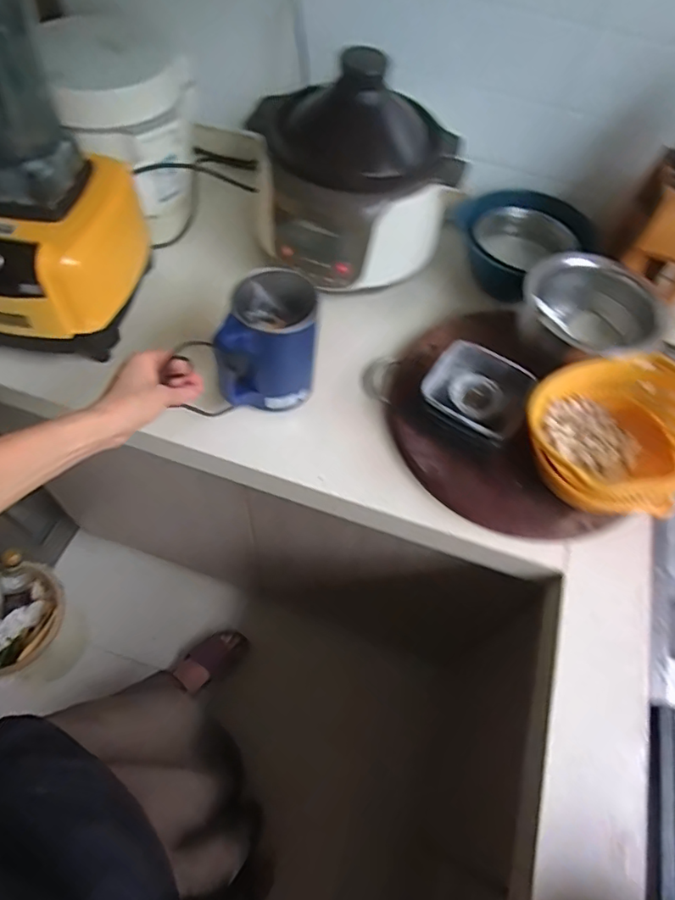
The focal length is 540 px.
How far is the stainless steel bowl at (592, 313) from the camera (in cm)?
69.2
